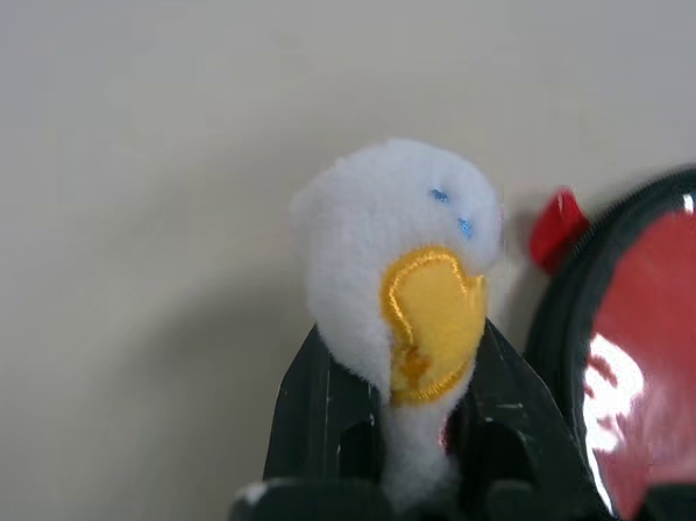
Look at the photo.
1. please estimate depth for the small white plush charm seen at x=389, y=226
6.6 cm.
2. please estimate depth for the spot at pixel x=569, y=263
14.4 cm.
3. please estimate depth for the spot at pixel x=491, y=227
8.1 cm.
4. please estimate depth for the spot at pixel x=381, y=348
6.4 cm.
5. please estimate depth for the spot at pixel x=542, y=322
13.8 cm.
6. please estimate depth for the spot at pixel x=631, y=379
12.8 cm.
